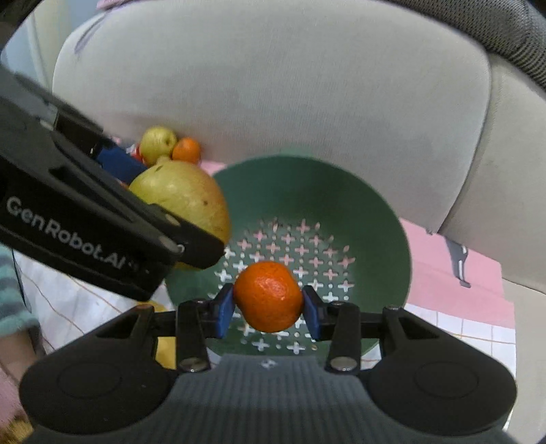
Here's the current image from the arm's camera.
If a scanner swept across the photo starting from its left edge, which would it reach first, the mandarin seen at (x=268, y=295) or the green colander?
the mandarin
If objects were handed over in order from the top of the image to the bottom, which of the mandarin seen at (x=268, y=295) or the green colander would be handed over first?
the green colander
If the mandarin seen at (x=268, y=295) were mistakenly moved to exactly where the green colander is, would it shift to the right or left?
right
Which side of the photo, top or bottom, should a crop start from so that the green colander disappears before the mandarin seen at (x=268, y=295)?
top
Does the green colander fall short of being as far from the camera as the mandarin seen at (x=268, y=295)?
no
